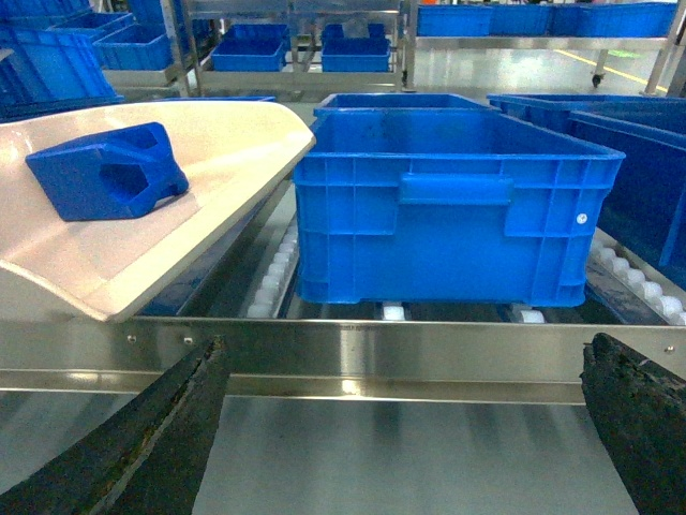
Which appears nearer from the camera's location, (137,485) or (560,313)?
(137,485)

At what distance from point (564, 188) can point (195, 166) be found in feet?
1.156

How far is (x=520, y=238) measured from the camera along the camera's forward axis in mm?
430

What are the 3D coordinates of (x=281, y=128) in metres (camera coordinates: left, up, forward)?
(0.055, 0.109, 0.336)

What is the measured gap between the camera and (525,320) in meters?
0.452

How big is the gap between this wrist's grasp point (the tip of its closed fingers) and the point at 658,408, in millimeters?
53

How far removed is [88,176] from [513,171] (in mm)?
351

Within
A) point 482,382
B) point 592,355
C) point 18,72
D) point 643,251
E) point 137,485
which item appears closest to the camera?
point 137,485

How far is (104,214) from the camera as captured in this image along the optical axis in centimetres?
30.7

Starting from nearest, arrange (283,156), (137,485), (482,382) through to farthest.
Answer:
(137,485), (283,156), (482,382)

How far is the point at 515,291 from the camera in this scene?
45.8 cm

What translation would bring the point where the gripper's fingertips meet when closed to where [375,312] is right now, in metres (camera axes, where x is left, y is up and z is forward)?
(-0.017, -0.027, 0.360)

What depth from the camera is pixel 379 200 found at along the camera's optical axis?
0.413m

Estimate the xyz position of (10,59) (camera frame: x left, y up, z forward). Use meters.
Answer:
(0.698, 0.425, 0.869)

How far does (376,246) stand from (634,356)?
354 mm

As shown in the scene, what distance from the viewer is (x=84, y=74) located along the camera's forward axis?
1.017 metres

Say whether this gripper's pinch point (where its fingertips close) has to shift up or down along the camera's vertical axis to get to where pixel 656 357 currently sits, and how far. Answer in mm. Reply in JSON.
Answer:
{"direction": "down", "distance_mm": 63}

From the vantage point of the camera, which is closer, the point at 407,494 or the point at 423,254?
the point at 423,254

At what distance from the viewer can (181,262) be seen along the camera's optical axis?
0.227 metres

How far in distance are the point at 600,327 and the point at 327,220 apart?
27.3cm

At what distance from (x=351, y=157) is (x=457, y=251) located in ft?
0.479

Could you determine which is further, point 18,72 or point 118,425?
point 18,72

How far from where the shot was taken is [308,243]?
447 millimetres

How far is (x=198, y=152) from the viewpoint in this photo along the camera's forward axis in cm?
41.5

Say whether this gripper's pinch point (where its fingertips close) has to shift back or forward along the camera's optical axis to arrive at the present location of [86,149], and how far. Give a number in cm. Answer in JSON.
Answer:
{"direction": "forward", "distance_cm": 18.3}

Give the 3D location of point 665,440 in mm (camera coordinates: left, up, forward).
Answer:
(-55, -30, 74)

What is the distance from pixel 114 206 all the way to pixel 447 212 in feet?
0.943
